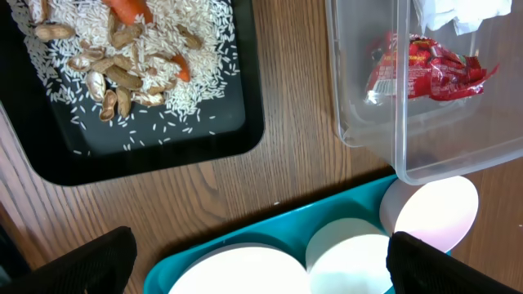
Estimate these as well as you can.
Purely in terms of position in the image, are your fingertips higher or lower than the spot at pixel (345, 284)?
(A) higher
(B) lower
A
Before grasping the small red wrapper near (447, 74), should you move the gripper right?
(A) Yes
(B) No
A
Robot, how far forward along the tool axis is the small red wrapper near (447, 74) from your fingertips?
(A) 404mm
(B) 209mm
B
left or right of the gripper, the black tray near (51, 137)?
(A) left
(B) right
A
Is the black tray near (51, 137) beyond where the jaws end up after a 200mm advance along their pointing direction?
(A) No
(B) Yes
A
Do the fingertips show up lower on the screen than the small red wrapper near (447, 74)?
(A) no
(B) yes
B
